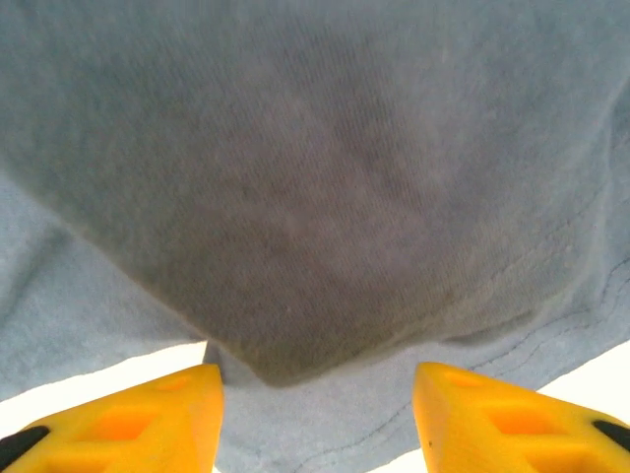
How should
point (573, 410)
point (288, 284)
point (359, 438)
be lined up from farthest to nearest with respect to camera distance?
1. point (359, 438)
2. point (288, 284)
3. point (573, 410)

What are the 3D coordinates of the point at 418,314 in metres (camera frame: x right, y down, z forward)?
(0.027, 0.019, 0.096)

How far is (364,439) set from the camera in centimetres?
12.4

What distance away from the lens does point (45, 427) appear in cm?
6.4

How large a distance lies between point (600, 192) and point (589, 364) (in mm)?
60

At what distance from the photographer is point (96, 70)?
0.075m

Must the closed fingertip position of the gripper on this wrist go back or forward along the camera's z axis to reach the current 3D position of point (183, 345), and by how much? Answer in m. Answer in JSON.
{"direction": "forward", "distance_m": 0.018}

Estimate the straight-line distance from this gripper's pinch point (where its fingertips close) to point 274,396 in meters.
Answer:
0.022

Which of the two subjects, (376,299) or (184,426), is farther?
(376,299)

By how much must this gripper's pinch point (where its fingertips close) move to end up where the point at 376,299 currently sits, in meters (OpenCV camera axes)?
(0.015, -0.020, 0.002)

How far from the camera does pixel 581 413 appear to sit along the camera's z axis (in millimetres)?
65

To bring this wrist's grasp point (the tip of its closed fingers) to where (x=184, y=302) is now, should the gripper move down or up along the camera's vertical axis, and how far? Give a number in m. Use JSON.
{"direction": "up", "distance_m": 0.020}

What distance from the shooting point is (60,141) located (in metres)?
0.078

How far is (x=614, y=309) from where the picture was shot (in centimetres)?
11.0

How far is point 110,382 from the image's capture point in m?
0.115

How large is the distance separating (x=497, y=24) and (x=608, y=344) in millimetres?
100

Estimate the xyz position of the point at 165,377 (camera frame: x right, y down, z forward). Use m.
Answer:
(-0.031, 0.030, 0.082)

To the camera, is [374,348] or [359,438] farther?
[359,438]

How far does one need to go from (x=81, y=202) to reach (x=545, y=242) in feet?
0.355

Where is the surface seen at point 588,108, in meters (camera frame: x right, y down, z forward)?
(0.059, -0.027, 0.081)

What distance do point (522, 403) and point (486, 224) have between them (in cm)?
4.0

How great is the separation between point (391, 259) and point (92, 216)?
6.7cm

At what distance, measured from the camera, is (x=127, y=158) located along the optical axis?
8.0cm

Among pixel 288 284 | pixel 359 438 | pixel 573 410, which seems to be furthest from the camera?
pixel 359 438

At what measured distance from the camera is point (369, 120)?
8.0 cm

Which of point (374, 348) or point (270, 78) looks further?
point (374, 348)
